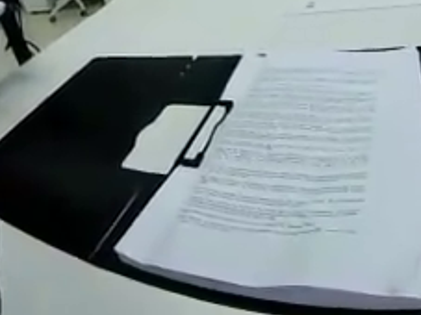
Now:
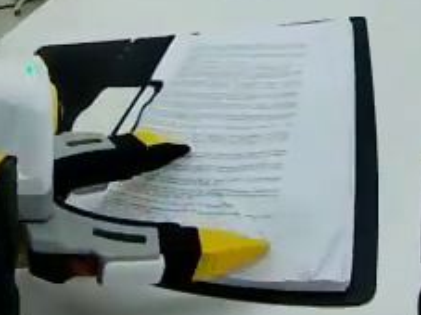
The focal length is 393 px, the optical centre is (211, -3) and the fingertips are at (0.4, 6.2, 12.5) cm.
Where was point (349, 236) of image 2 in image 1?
out of view
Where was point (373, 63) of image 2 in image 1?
out of view
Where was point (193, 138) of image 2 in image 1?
[270, 158]
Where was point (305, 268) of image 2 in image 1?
[392, 285]
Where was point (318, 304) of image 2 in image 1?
out of view
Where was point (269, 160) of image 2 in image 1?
[350, 182]
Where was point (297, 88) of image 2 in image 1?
[372, 113]
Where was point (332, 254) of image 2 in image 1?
[416, 273]
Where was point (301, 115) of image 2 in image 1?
[377, 140]
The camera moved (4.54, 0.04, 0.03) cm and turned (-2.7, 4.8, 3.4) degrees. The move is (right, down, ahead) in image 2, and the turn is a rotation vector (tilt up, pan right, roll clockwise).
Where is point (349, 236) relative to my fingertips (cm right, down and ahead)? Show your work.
Same point in image 1: out of view, so can't triangulate
Depth ≈ 18.8 cm
Right of the camera ≈ 8.1 cm
Down from the camera ≈ 14.0 cm
From the fingertips = (right, down, depth) - fingertips = (8.1, 14.0, 18.8) - (0.4, 6.2, 12.5) = (7.7, 7.8, 6.3) cm
Between the fingers? no
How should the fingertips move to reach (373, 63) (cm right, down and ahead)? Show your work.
Same point in image 1: out of view, so can't triangulate
Depth ≈ 34.5 cm
Right of the camera ≈ 15.3 cm
Down from the camera ≈ 6.3 cm
From the fingertips = (right, down, depth) - fingertips = (15.3, 6.3, 34.5) - (0.4, 6.2, 12.5) = (14.9, 0.1, 22.0) cm
Between the fingers? no
